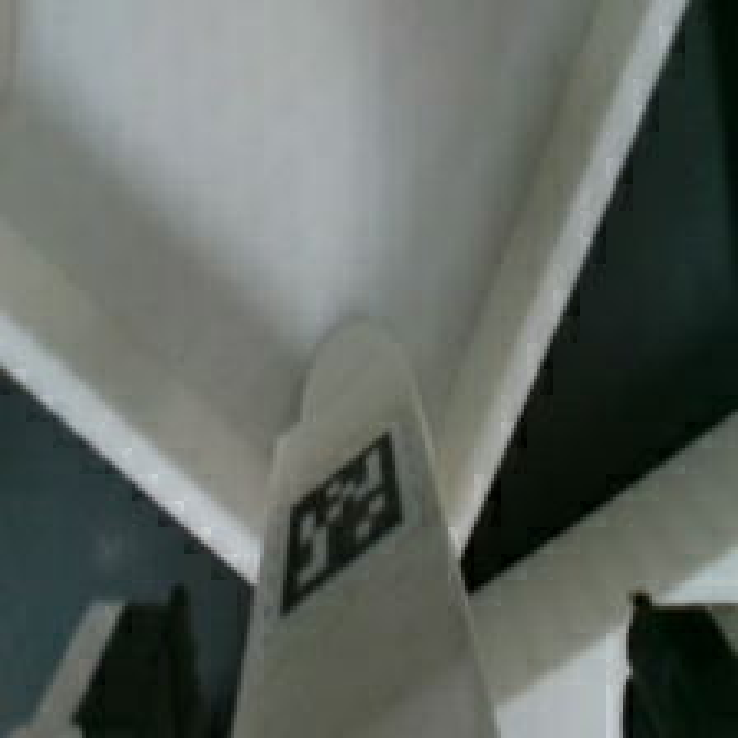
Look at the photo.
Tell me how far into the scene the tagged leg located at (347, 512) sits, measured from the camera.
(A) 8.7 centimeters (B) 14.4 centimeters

A

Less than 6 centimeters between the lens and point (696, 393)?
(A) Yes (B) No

B

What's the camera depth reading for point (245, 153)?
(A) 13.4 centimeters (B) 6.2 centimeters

A

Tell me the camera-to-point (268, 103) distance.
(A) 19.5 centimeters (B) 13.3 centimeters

B

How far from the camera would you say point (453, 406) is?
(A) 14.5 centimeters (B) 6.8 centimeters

A

